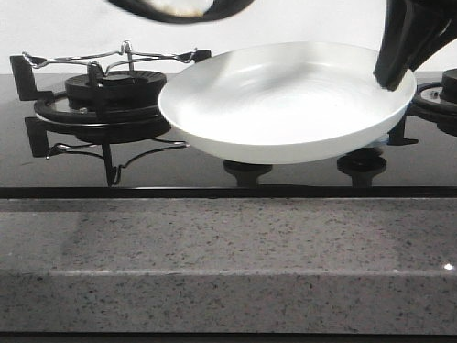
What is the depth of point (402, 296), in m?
0.235
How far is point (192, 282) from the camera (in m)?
0.233
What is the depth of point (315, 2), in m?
0.742
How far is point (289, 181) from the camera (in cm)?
86.5
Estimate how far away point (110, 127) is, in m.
0.450
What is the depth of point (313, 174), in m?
0.857
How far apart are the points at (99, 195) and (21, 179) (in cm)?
68.1
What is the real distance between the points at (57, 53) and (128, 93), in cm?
40.7
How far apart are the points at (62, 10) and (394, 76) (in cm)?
66.2
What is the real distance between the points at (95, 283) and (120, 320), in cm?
2.5
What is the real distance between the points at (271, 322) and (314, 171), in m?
0.625
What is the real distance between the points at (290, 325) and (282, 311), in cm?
1.0
